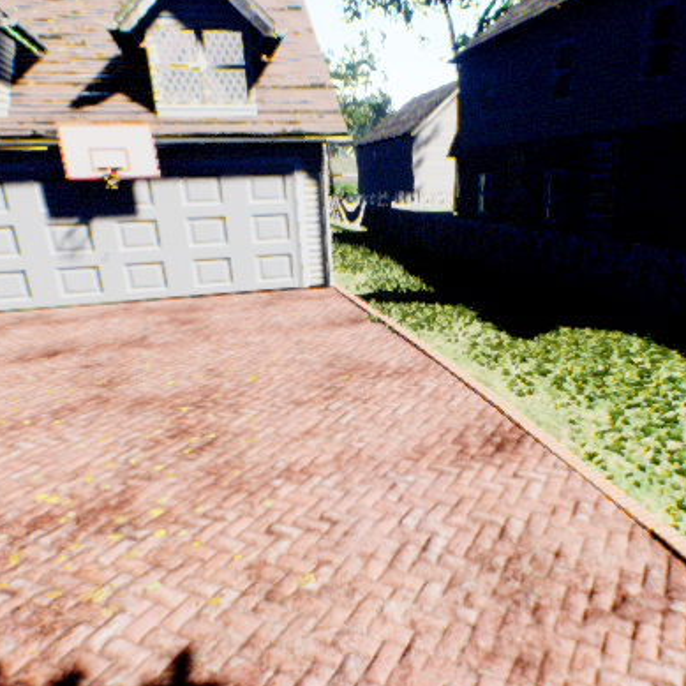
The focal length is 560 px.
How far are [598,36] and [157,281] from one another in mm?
13213

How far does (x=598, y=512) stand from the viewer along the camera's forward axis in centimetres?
488

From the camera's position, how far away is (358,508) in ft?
16.8

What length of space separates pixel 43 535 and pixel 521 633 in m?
4.10

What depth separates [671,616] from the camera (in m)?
3.73

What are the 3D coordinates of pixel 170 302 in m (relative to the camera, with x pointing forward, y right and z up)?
(13.78, -4.00, 0.88)

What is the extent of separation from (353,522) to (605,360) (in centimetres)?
515

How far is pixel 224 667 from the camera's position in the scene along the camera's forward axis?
3.58 meters

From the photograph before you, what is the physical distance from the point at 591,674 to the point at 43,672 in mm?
3562

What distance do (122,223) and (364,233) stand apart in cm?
1666

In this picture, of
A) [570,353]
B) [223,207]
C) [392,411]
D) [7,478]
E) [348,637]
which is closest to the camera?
[348,637]

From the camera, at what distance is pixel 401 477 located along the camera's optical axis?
5603 millimetres

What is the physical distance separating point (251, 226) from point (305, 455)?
29.4 ft

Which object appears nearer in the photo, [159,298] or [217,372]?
[217,372]

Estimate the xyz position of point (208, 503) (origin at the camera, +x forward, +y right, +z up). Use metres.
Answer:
(5.34, -1.26, -1.54)

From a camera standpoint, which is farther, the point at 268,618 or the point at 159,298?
the point at 159,298

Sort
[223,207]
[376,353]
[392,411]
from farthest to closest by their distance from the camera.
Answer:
1. [223,207]
2. [376,353]
3. [392,411]

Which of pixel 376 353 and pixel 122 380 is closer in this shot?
pixel 122 380

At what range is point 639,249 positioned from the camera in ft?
34.0

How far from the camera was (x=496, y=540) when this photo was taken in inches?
181

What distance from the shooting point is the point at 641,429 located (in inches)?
246

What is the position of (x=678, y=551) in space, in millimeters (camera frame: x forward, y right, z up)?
(4260, 2740, -1700)

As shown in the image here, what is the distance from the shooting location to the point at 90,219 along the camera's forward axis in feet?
43.4
